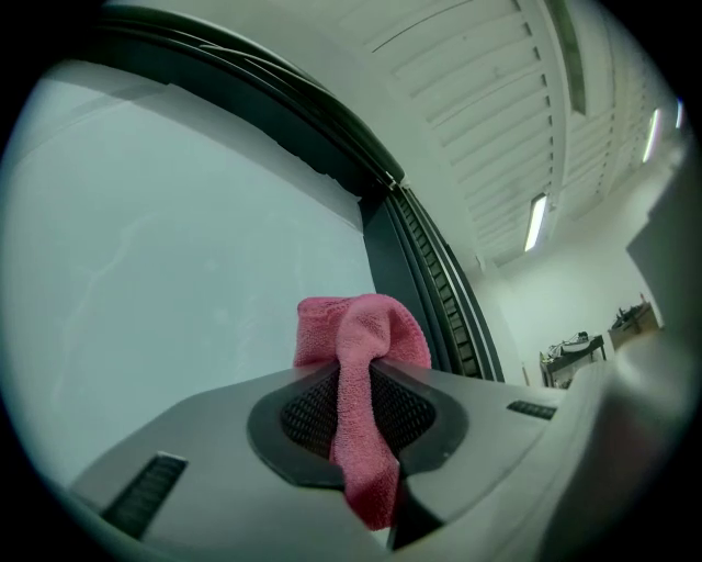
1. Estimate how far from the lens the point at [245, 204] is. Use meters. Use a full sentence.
Relative to the camera, the point at [245, 204] sits at a depth of 0.127 m.
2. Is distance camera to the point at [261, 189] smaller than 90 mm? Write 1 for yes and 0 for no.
0
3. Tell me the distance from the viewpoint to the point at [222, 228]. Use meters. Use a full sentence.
The distance from the camera to the point at [222, 228] is 0.103 m.
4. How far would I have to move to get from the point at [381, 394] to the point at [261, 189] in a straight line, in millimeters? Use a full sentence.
The point at [381, 394] and the point at [261, 189] sit about 210 mm from each other.
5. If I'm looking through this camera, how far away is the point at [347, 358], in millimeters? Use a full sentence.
In this image, the depth of the point at [347, 358] is roughly 102 mm.
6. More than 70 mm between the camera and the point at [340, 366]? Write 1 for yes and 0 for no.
1
